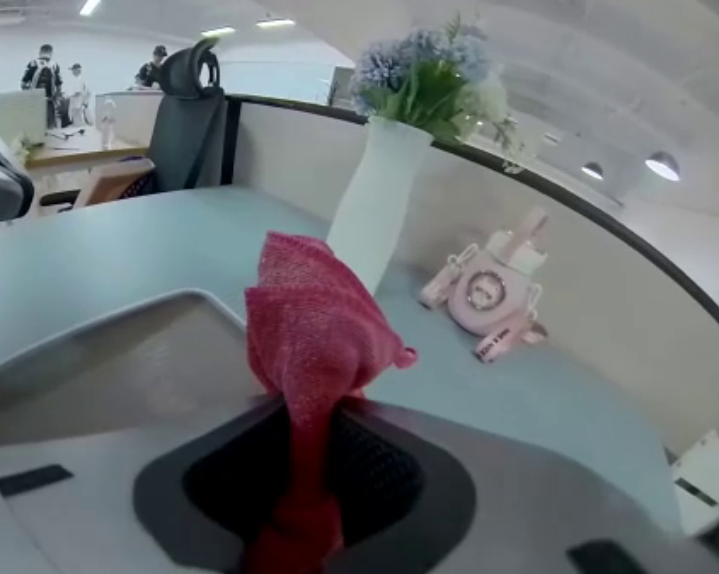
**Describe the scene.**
A wrist or gripper camera looks across a pale blue-green table with a low partition behind it, in a bright, open office-like room. On the table are a grey tray, a white vase of blue and white flowers and a pink bottle-like item with a strap, with a red cloth in the foreground. An office chair, another desk and a few people are visible in the background.

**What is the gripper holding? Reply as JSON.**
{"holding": "red cloth"}

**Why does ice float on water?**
Ice is less dense than liquid water because its molecules are spaced farther apart when frozen.

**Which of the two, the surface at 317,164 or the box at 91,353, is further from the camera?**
surface at 317,164

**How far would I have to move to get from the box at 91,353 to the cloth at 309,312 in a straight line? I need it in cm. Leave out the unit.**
13.0

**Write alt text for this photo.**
A gripper's view of a red cloth above a table with a tray, a flower vase and a pink bottle-like item.

